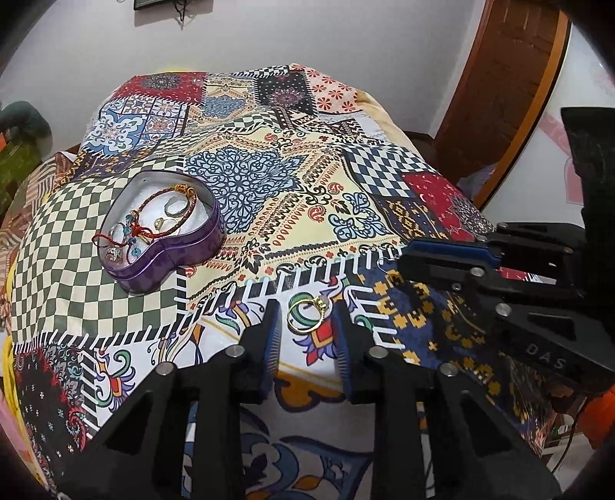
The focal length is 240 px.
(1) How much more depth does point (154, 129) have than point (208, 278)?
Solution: 19.5 cm
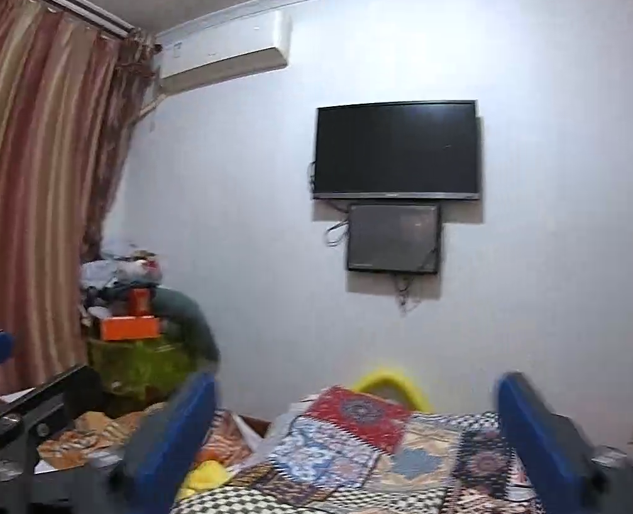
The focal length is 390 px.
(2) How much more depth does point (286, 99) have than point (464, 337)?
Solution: 35.3 cm
